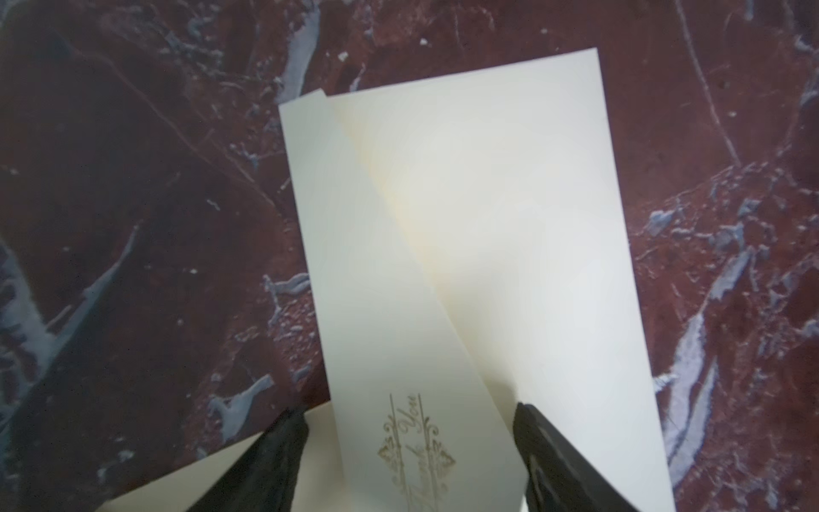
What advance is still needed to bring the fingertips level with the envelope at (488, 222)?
~3.2 centimetres.
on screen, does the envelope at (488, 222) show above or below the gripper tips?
Above.
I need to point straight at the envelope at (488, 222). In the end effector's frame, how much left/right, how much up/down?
Right: 2.8 centimetres / up: 5.2 centimetres.
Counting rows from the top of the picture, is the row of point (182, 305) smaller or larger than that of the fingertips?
Smaller.
